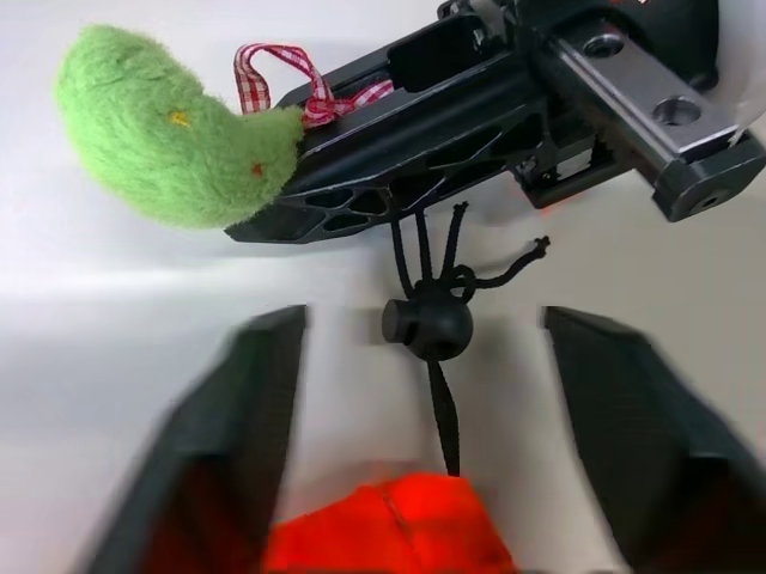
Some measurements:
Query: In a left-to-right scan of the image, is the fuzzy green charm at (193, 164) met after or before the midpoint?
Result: Before.
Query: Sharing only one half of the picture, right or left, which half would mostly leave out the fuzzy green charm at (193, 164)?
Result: Right.
